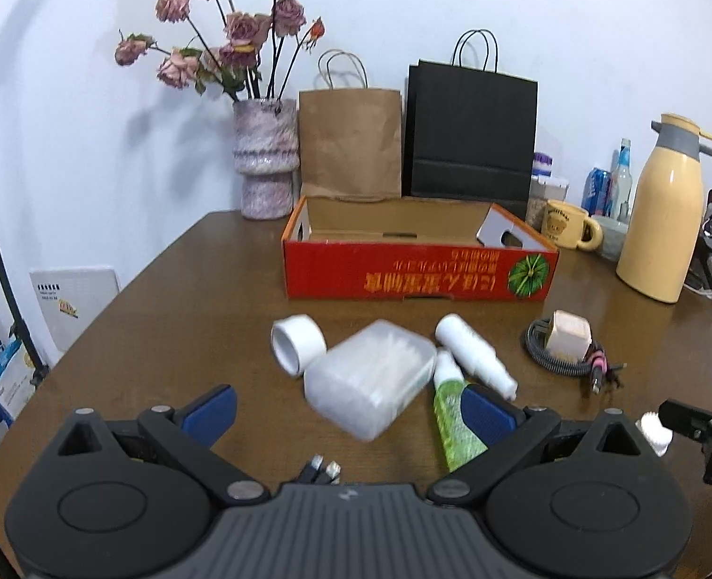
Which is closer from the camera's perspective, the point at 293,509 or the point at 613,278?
the point at 293,509

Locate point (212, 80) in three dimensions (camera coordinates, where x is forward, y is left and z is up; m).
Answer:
(0.518, 0.256, 0.380)

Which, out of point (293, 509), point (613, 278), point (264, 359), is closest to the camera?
point (293, 509)

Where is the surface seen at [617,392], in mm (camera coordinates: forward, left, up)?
(258, -252, -95)

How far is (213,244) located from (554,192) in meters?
0.686

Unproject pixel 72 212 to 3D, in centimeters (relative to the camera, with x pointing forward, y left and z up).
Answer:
(73.7, 79.5, 22.6)

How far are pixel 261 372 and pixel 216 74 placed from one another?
22.87 inches

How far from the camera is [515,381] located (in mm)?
278

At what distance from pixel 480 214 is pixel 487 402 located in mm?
527

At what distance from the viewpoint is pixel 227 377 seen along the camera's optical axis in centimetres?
27.4

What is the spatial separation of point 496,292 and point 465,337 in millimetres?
135

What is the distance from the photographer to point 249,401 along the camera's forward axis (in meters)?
0.253

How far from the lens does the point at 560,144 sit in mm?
707

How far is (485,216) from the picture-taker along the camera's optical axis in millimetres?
581

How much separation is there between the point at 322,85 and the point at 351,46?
107 millimetres

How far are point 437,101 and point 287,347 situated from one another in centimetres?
53.9

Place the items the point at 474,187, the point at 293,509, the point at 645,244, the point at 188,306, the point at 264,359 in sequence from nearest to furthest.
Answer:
the point at 293,509 < the point at 264,359 < the point at 188,306 < the point at 645,244 < the point at 474,187

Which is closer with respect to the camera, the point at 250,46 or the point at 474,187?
the point at 250,46

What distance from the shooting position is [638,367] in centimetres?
28.7

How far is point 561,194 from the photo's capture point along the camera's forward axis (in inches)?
25.82

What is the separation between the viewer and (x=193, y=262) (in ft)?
1.581

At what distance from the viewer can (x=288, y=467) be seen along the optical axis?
0.663 feet
